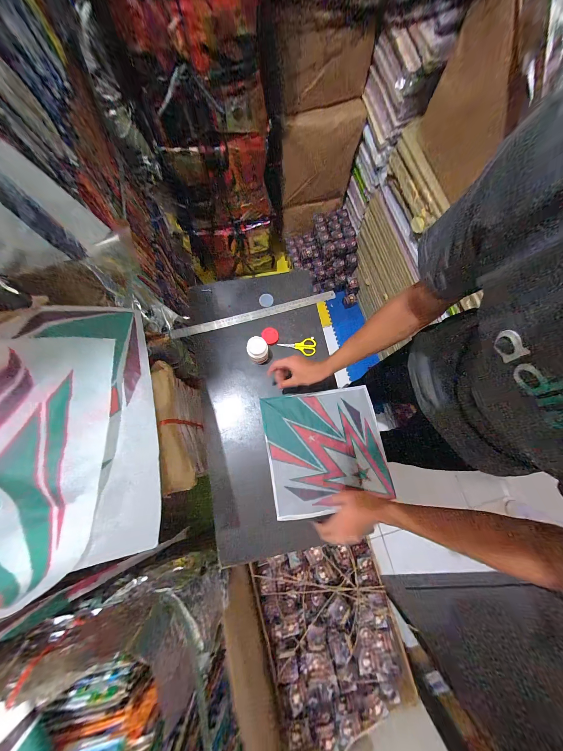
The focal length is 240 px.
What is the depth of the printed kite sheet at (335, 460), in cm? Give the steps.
Edges: (313, 392), (331, 514)
True span ≈ 33.9 cm
Apparent span = sqrt((331 - 313)^2 + (514 - 392)^2) = 123 px
Distance from the camera = focal length * true span / apparent span = 240 * 33.9 / 123 = 66.1 cm
